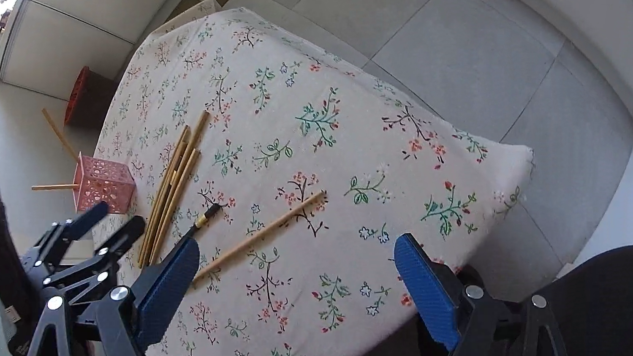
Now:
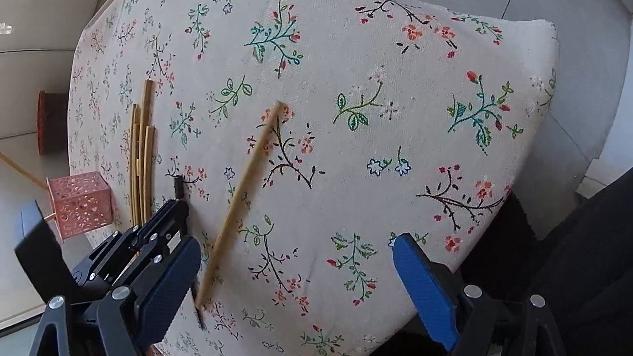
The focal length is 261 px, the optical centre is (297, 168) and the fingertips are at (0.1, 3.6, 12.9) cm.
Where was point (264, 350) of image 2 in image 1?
out of view
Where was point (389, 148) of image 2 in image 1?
[377, 222]
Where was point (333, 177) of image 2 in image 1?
[333, 233]
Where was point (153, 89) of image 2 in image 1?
[208, 121]
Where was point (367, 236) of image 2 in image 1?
[346, 281]
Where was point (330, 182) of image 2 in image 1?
[330, 235]
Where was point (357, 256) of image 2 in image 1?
[335, 294]
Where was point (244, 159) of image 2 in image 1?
[271, 202]
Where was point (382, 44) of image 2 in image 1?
[392, 149]
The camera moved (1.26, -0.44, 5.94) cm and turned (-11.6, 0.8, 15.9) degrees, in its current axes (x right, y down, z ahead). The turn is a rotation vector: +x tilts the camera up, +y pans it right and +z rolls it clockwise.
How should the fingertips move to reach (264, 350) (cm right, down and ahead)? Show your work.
Same point in image 1: out of view, so can't triangulate
Estimated depth ≈ 21.9 cm
Right of the camera ≈ -3.5 cm
Down from the camera ≈ 18.7 cm
Offset = (right, down, depth) − fingertips = (-3.5, 18.7, 21.9) − (0.1, 3.6, 12.9) = (-3.6, 15.1, 9.0) cm
Would the fingertips close on that exact spot? no
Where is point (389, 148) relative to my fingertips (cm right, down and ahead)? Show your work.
Same point in image 1: (377, 222)
Lens distortion: too large to triangulate
Estimated depth ≈ 13.5 cm
Right of the camera ≈ 5.0 cm
Down from the camera ≈ -1.1 cm
Offset = (right, down, depth) − fingertips = (5.0, -1.1, 13.5) − (0.1, 3.6, 12.9) = (4.9, -4.7, 0.6) cm
Would the fingertips close on that exact spot? no
